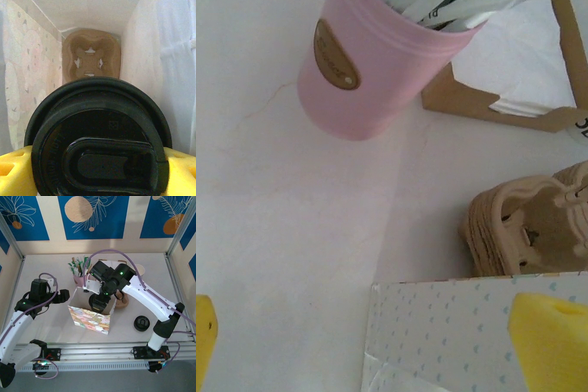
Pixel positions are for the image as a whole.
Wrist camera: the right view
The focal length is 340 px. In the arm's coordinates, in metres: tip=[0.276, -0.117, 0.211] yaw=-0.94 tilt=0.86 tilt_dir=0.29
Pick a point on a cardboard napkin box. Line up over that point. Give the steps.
Cardboard napkin box: pixel (512, 74)
Going straight down, the gripper lands at: (271, 310)
Gap right in the picture ≈ 0.238 m
Gap up in the picture ≈ 0.247 m
Picture right, in the arm's axes = (cos(yaw), sin(yaw)) = (cos(-0.94), sin(-0.94)) = (0.590, -0.808)
Picture up, in the arm's axes = (-sin(yaw), cos(yaw)) = (0.808, 0.590)
Move = gap right × picture right + gap up × picture up = 0.238 × (0.590, -0.808) + 0.247 × (0.808, 0.590) = (0.340, -0.047) m
Target = tip + move = (0.276, -0.117) + (0.340, -0.047) = (0.616, -0.164) m
Length of the move = √(0.340² + (-0.047)²) = 0.343 m
Lined up before moving (within 0.02 m)? 0.343 ≥ 0.02, so no
